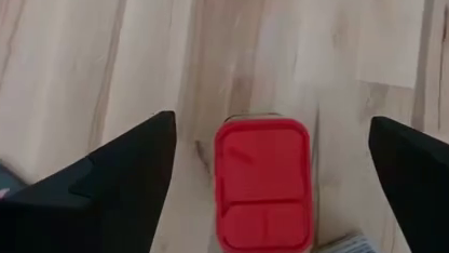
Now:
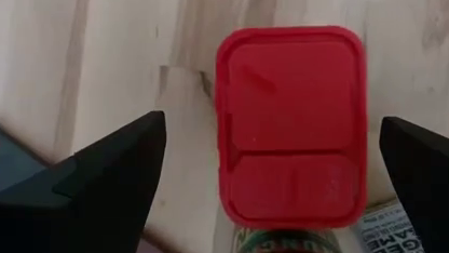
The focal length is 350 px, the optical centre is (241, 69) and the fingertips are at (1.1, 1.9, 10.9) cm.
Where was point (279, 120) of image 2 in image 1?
[255, 181]
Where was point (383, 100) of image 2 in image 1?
[332, 161]
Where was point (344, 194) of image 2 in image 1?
[299, 229]
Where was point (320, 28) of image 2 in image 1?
[280, 120]
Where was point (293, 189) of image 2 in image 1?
[265, 227]
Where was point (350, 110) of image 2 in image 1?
[300, 174]
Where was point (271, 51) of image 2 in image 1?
[250, 136]
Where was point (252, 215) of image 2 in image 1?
[238, 246]
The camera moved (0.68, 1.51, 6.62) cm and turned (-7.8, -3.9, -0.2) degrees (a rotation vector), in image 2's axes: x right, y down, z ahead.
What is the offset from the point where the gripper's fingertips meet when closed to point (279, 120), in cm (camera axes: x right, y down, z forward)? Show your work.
Match in image 1: (255, 181)
Lens distortion: small
Without the rotation = (255, 181) rotated by (7.8, 3.9, 0.2) degrees = (278, 131)
Parallax in y = 131 - 120 = 11 px
Pixels from centre = 131 - 69 = 62 px
Depth = (focal length * move down - pixels from centre * move ahead) / parallax = (350 * 1.51 - 62 * 6.62) / 11 = (528.5 - 410.44) / 11 = 118.06 / 11 = 10.7 cm
Right of the camera = (x - centre x) * depth / focal length = (279 - 241) * 10.7 / 350 = 1.2 cm
Down from the camera = (y - centre y) * depth / focal length = (120 - 69) * 10.7 / 350 = 1.6 cm
From the fingertips = (right, down, depth) - fingertips = (1.2, 1.6, 10.7) - (1.1, 1.9, 10.9) = (0.1, -0.3, -0.2) cm
Between the fingers? yes
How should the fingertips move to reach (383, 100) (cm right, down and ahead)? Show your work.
Match in image 1: (332, 161)
Lens distortion: small
Without the rotation = (332, 161) rotated by (7.8, 3.9, 0.2) degrees = (355, 113)
Parallax in x = 355 - 383 = -28 px
Pixels from centre = 355 - 241 = 114 px
Depth = (focal length * move right - pixels from centre * move ahead) / parallax = (350 * 0.68 - 114 * 6.62) / (-28) = (238 - 754.68) / (-28) = -516.68 / (-28) = 18.5 cm
Right of the camera = (x - centre x) * depth / focal length = (383 - 241) * 18.5 / 350 = 7.5 cm
Down from the camera = (y - centre y) * depth / focal length = (100 - 69) * 18.5 / 350 = 1.6 cm
From the fingertips = (right, down, depth) - fingertips = (7.5, 1.6, 18.5) - (1.1, 1.9, 10.9) = (6.4, -0.3, 7.6) cm
Between the fingers? no
